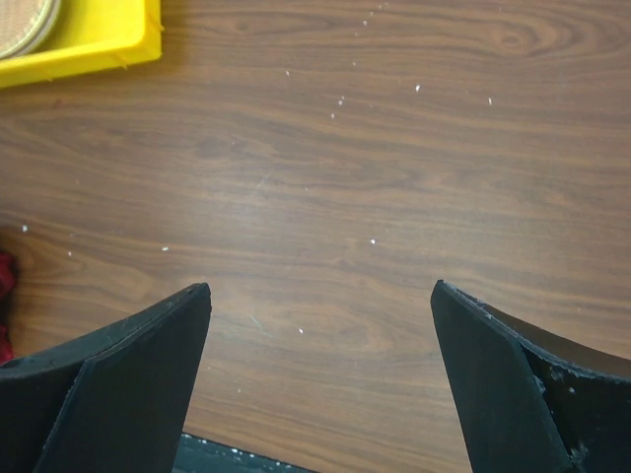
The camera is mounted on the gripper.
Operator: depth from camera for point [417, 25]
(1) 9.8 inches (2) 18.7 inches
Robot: 2
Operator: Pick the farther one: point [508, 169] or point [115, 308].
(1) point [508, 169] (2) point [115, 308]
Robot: 2
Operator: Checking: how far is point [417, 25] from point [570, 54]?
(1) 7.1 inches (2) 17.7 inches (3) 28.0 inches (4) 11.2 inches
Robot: 1
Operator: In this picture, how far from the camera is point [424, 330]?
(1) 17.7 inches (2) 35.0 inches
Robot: 1
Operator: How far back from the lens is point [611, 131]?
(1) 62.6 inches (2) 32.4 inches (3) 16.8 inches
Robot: 3
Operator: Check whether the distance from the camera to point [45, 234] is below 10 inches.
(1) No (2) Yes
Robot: 1
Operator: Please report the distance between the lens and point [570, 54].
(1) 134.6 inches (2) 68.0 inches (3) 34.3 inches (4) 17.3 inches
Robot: 4
